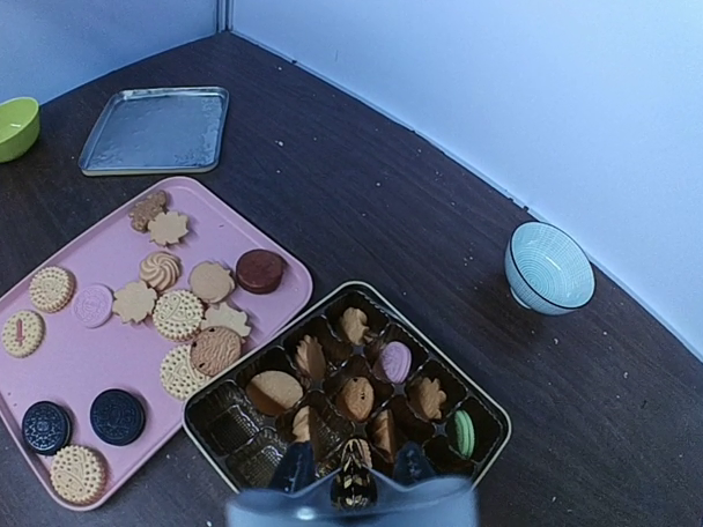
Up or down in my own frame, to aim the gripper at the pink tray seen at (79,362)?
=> It's down in the gripper's frame.
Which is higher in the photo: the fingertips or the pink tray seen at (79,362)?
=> In the photo, the pink tray seen at (79,362) appears higher than the fingertips.
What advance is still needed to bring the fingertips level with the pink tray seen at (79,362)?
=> The pink tray seen at (79,362): 5.9 in.
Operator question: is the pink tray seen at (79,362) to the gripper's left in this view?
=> Yes
